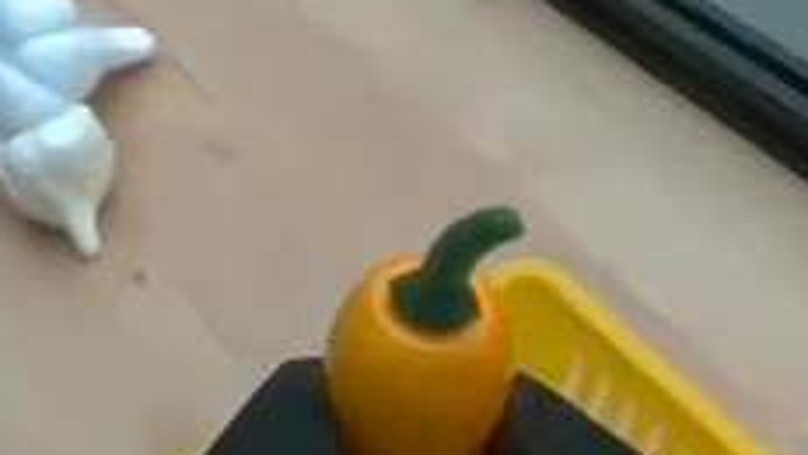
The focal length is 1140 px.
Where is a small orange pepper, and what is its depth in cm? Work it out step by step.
Location: (410, 393)
Endpoints: (337, 424), (491, 431)
Size in pixels = √((491 - 337)² + (431 - 424)²) = 154 px
True size ≈ 1.3 cm
Depth = focal length · true size / size in pixels = 1140 · 1.3 / 154 = 9.6 cm
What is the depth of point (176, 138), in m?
0.353
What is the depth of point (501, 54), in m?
0.364
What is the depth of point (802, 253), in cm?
29.4
